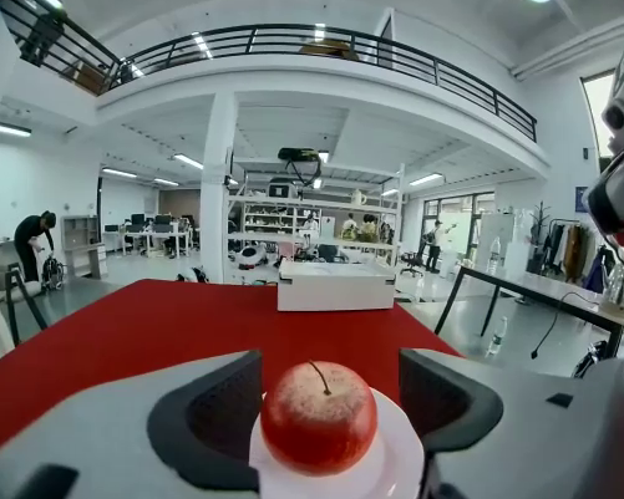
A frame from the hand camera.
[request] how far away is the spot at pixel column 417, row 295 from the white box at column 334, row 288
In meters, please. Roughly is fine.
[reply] 3.4 m
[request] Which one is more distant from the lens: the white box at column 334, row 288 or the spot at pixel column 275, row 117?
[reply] the spot at pixel column 275, row 117
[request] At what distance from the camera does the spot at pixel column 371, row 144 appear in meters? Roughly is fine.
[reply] 3.4 m
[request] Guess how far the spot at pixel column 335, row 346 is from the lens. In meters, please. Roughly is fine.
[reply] 0.3 m
